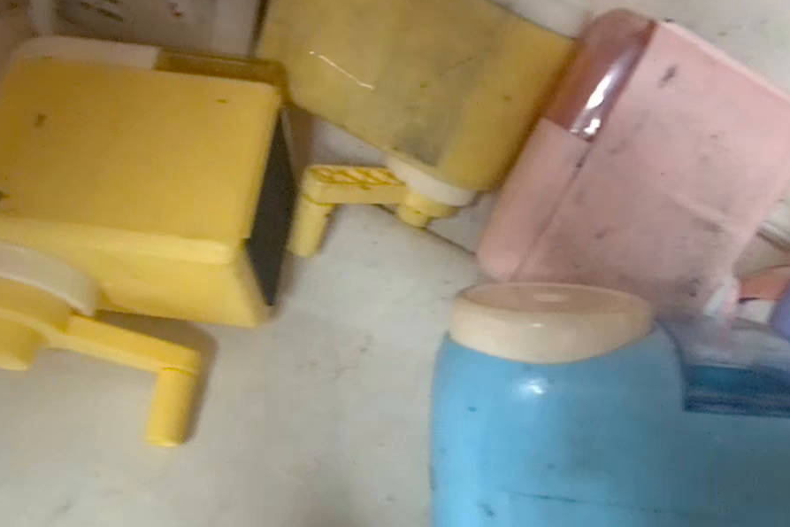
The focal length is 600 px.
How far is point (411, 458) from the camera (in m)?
0.179
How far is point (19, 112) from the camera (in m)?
0.158
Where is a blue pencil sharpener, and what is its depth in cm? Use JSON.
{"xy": [639, 445], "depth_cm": 12.3}
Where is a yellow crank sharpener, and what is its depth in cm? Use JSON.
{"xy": [126, 182], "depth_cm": 15.3}
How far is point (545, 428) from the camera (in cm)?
12.7
